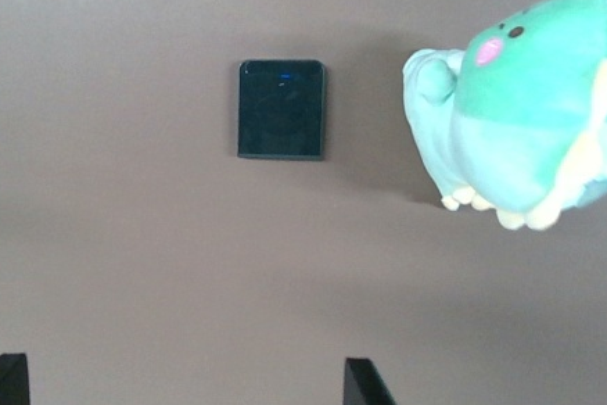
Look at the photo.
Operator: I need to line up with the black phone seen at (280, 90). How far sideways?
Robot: 5.9 centimeters right
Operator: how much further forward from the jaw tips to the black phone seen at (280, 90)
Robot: 29.9 centimeters
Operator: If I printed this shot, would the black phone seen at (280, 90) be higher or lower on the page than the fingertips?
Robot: higher
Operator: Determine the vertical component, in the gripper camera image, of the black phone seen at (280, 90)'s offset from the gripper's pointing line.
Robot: 9.7 centimeters up
